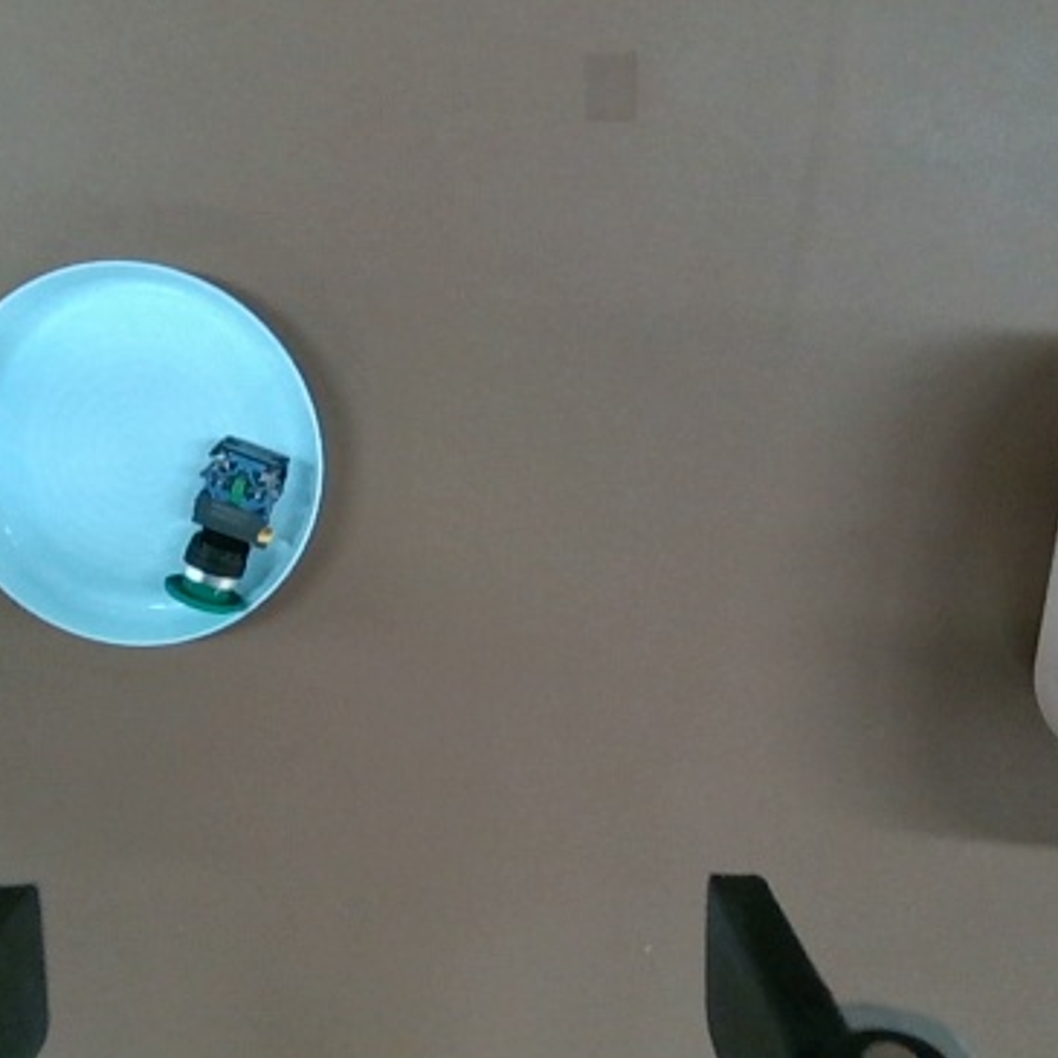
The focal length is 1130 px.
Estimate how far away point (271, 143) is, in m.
0.513
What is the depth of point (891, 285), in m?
0.515
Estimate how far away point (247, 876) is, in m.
0.595
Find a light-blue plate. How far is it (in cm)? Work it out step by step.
Pixel: (91, 389)
Edges: (128, 262), (128, 644)
Size in the image = 644 - 262 = 382 px
Real size: about 18.4 cm
Distance from the camera = focal length * real size / size in the image = 1130 * 18.4 / 382 = 54.4 cm
